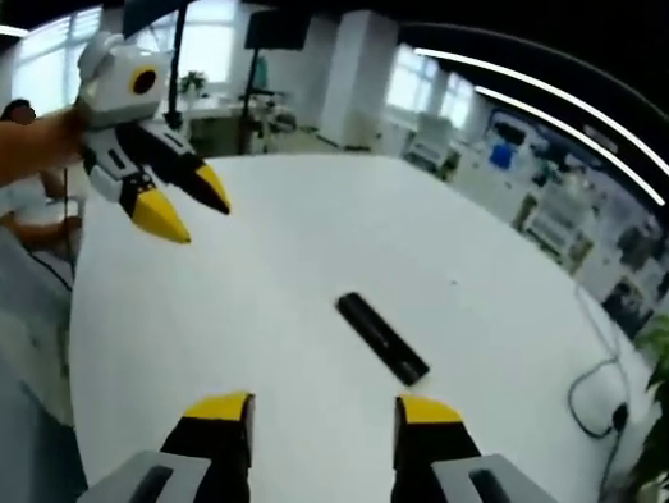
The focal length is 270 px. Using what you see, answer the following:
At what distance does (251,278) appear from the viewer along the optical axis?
36.9 cm

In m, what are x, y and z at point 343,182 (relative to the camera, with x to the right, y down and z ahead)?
(0.027, -0.198, 0.760)

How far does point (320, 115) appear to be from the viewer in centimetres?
407.3

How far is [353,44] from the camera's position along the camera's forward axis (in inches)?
123.94

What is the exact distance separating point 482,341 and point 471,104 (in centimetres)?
503.1

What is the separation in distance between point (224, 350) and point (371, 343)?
0.573 feet

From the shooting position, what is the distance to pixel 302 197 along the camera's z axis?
615mm

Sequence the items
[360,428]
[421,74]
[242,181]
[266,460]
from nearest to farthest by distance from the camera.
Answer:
[266,460] < [360,428] < [242,181] < [421,74]

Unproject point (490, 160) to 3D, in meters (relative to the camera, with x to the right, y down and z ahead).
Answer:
(1.814, -1.065, 2.641)

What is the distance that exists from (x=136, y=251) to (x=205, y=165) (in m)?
0.255

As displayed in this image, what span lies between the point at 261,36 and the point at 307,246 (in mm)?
1855

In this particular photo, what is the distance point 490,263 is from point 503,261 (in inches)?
2.71

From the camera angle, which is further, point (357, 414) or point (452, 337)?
point (452, 337)

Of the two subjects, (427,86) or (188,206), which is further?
(427,86)

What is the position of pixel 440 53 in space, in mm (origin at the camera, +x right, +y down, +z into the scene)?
(1936, -3549, 3599)

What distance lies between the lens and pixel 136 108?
0.522ft

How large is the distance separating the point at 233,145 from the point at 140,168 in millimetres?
2128

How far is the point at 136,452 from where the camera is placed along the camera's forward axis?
142 mm

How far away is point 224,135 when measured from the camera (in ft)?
6.330

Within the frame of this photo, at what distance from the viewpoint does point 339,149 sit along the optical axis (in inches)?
152.65

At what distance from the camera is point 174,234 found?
16.5 centimetres

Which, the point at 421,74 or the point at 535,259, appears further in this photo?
the point at 421,74

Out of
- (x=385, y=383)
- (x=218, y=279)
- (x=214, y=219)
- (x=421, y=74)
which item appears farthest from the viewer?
(x=421, y=74)
